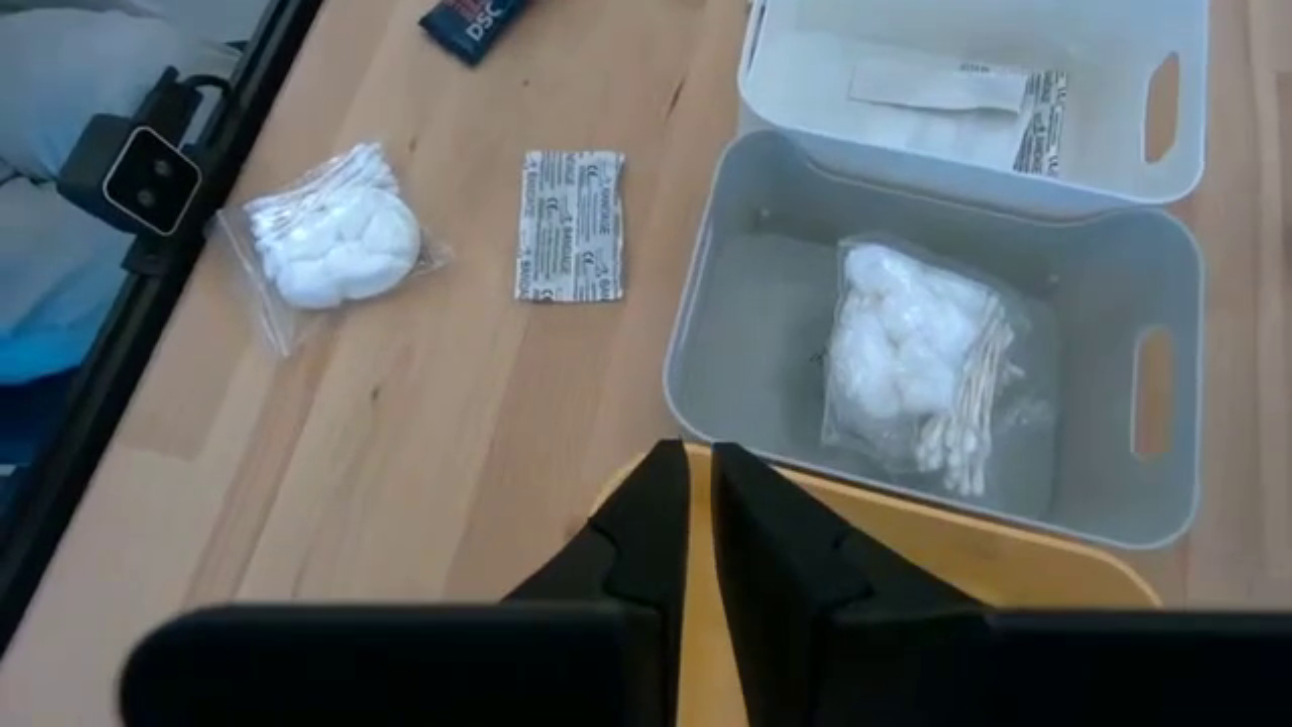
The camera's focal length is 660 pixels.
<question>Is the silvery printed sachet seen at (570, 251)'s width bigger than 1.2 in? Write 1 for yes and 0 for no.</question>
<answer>1</answer>
